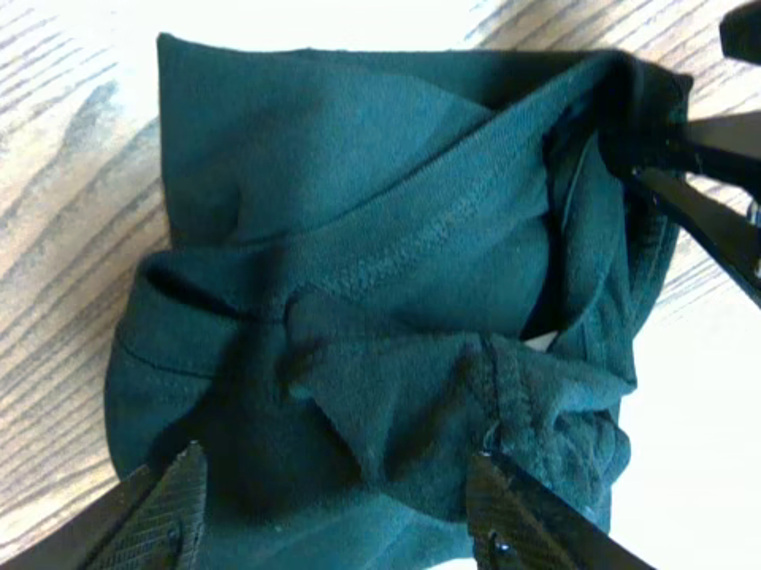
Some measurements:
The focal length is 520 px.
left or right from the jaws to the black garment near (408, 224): right
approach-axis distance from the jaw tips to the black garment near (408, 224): 10.4 cm
